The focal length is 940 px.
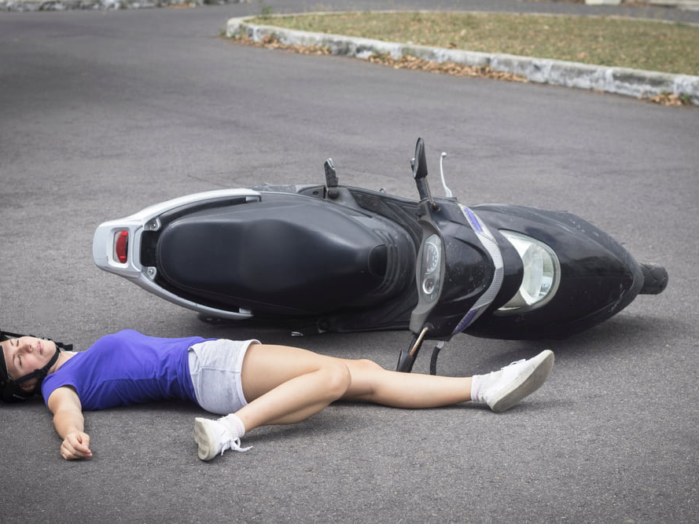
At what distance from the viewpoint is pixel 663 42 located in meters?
13.6

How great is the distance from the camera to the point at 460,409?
139 inches

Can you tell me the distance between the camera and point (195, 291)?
408cm

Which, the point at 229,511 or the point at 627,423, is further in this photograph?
the point at 627,423

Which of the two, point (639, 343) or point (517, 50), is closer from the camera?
point (639, 343)

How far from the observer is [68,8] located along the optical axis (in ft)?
63.5

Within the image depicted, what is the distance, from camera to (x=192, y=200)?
13.4 feet

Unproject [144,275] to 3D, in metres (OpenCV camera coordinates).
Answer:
(-0.89, 0.06, 4.05)

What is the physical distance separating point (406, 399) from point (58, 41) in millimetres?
12385

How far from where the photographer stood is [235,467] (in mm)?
3088

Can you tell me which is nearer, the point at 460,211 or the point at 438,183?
the point at 460,211

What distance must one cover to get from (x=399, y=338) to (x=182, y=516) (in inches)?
68.9

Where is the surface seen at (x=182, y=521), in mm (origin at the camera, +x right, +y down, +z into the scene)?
(-490, 763, 2754)

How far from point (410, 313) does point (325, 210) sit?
0.59 metres

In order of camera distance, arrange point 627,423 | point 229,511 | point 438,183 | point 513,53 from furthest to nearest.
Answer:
1. point 513,53
2. point 438,183
3. point 627,423
4. point 229,511

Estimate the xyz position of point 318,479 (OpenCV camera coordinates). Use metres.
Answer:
(-0.10, 0.70, 3.00)

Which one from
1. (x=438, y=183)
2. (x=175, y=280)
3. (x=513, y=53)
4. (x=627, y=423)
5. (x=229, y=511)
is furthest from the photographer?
(x=513, y=53)

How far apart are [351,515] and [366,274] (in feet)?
4.58

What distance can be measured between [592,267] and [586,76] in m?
7.25

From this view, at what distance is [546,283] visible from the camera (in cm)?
400

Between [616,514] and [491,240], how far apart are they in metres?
1.35

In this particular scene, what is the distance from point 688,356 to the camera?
4041mm

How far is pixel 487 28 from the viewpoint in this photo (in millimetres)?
15009
